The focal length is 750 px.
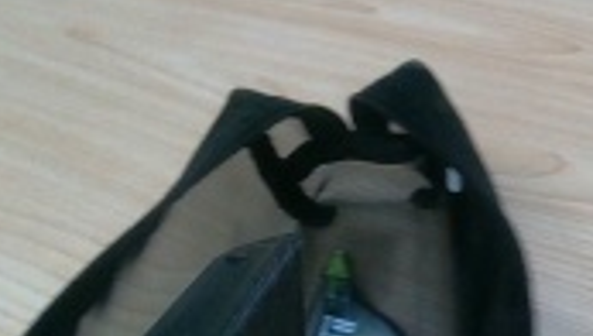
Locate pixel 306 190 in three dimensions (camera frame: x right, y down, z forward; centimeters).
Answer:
(0.5, 0.8, 27.3)

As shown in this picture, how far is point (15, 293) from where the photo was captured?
29.4 cm

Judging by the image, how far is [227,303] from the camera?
86 mm

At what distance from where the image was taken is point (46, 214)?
12.58 inches

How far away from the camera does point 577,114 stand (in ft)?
0.91

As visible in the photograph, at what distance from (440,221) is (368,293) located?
3.8cm

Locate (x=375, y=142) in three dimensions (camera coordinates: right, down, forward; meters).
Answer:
(0.027, -0.008, 0.249)

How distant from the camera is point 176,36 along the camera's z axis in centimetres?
37.9

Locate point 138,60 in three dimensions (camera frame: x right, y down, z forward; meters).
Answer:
(-0.070, -0.048, 0.374)

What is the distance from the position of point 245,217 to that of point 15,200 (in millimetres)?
104

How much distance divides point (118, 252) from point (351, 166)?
0.11 m

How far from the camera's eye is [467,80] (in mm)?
307

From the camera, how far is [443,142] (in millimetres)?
198

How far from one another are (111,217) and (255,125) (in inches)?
4.31

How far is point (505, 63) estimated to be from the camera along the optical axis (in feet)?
1.01

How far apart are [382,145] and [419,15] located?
11.7 centimetres

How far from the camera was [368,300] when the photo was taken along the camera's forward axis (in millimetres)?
247
